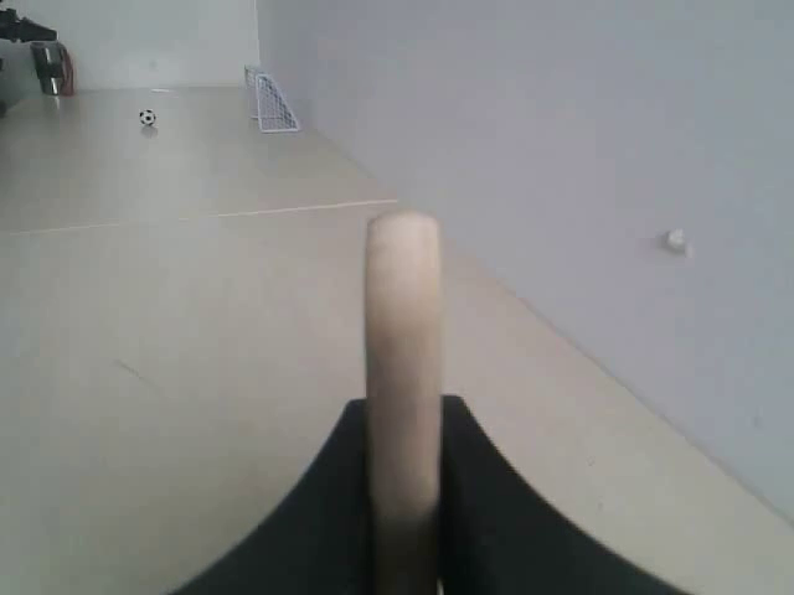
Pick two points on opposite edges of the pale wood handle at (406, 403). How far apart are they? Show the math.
Real size ~ 1.0 cm
Opposite edges: (367, 403), (439, 403)
Size in pixels = 439 - 367 = 72 px
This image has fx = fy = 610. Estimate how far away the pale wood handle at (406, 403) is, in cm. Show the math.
Distance = focal length * real size / size in pixels = 610 * 1.0 / 72 = 8.5 cm
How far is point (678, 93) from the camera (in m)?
0.376
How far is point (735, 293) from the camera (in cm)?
35.5
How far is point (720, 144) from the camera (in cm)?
35.2
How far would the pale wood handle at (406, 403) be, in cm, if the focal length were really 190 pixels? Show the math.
Distance = focal length * real size / size in pixels = 190 * 1.0 / 72 = 2.6 cm
